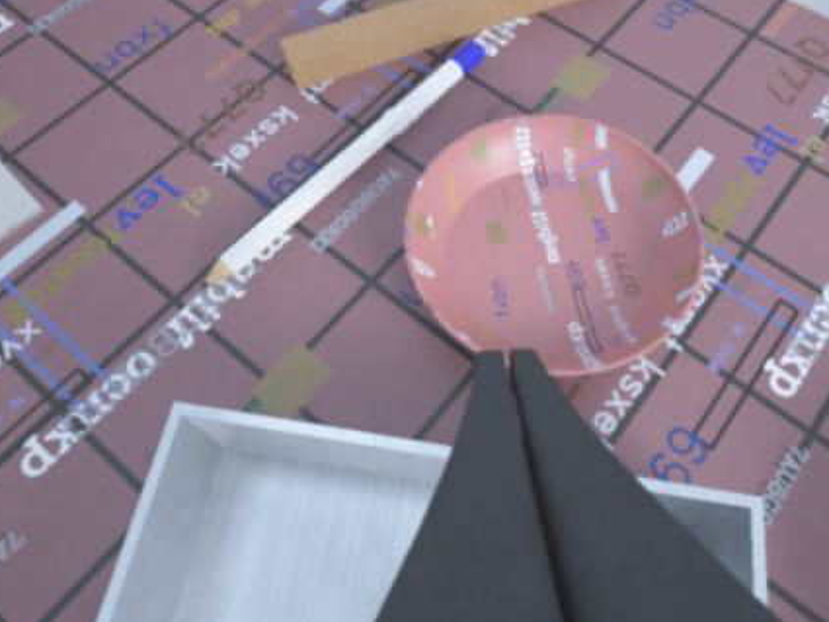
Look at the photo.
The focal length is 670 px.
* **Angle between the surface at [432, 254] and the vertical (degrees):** 45
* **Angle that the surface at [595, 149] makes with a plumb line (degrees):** 37
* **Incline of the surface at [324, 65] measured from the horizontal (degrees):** 89
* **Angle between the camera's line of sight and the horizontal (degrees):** 66
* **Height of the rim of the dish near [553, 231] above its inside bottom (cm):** 1.5
